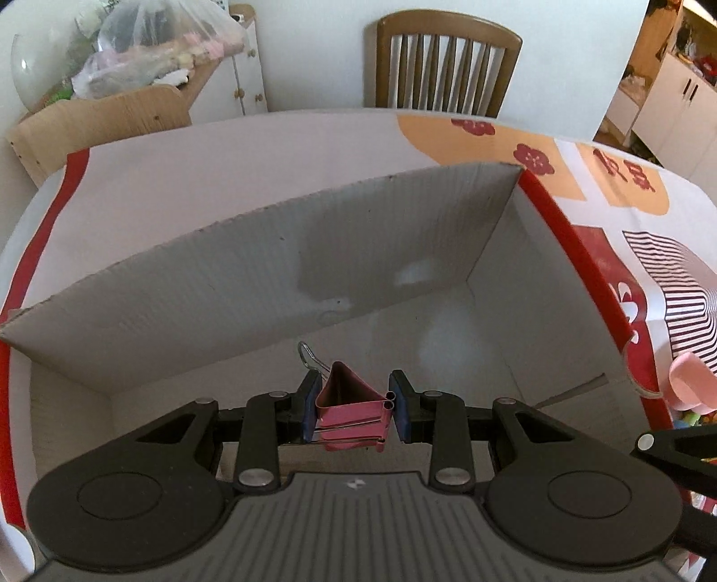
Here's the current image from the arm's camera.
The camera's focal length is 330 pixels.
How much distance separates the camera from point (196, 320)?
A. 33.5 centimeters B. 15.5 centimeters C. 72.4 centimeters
B
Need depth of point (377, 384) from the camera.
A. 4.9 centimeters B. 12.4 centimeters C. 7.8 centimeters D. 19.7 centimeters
D
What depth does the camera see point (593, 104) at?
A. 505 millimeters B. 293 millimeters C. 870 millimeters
C
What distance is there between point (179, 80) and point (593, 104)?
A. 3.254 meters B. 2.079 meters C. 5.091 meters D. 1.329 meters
D
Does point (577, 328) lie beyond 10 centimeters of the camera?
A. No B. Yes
B
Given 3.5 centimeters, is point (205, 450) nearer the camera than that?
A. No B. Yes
A
